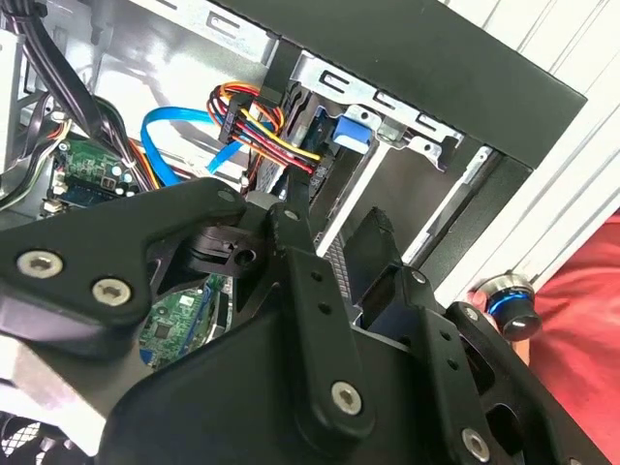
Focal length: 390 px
camera-to-pixel (574, 280) minus camera-to-pixel (497, 23) (mm)?
=> 207
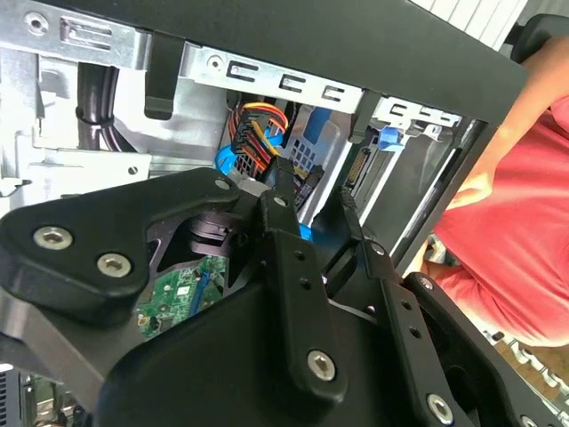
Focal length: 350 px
camera-to-pixel (146, 327) minus camera-to-pixel (426, 216) (mm)?
=> 145
